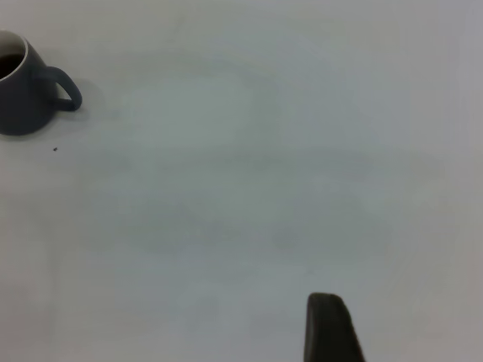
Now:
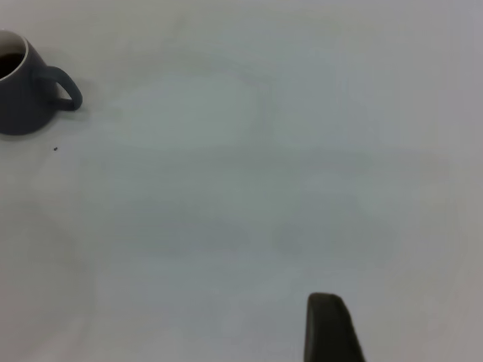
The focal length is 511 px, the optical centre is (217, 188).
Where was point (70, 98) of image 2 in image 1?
[69, 98]
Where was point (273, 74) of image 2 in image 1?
[272, 75]
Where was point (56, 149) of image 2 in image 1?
[55, 149]
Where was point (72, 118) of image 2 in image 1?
[72, 118]
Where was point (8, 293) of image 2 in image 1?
[6, 293]
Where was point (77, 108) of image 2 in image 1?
[77, 108]
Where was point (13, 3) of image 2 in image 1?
[13, 4]
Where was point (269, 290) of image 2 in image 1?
[268, 291]
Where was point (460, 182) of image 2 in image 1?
[459, 183]
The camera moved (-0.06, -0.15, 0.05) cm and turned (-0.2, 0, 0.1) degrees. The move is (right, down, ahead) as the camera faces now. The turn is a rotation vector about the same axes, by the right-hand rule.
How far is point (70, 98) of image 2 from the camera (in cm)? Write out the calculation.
Match in image 1: (69, 98)
Lens distortion: small
With the camera's turn undone = (69, 98) rotated by (0.2, 0, -0.1) degrees = (69, 96)
Disparity in y = 96 - 98 = -2 px, too small to triangulate
Depth ~ 60.6 cm
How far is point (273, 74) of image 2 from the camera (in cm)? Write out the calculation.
Match in image 1: (272, 75)
Lens distortion: small
With the camera's turn undone = (272, 75) rotated by (0.2, 0, -0.1) degrees = (272, 73)
Disparity in x = 272 - 273 = -1 px, too small to triangulate
Depth ~ 62.6 cm
